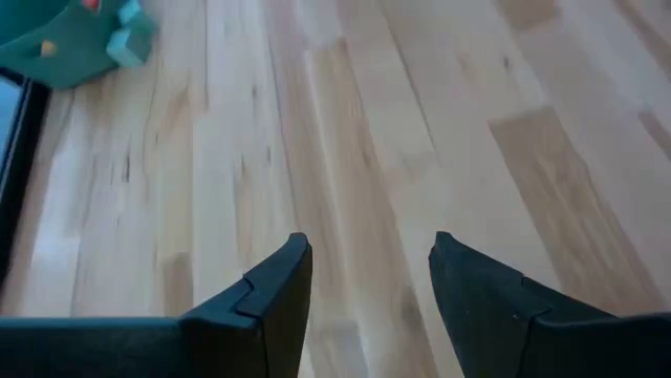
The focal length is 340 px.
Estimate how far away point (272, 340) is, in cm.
6.4
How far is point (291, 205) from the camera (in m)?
0.28
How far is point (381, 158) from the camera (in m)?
0.28
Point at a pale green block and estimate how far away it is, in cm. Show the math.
Position in the image: (129, 46)
Opposite edges: (120, 64), (137, 30)
Size in the image = sqrt((137 - 120)^2 + (64 - 30)^2) = 38 px
Real size ≈ 4.6 cm
Depth = focal length * real size / size in the image = 340 * 4.6 / 38 = 41.2 cm
